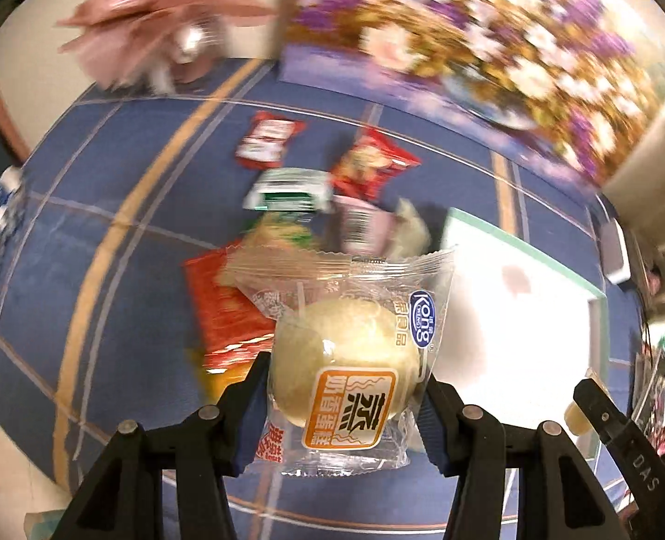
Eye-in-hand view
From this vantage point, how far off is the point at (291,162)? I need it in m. Depth: 0.301 m.
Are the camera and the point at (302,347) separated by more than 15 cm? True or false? false
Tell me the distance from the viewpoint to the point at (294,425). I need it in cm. It's roughly 7.8 cm from the lens.
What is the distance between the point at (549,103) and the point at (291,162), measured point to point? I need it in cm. 38.1 cm
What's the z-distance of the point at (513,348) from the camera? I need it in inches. 9.6 in or so.
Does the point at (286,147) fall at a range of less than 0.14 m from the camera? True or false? false
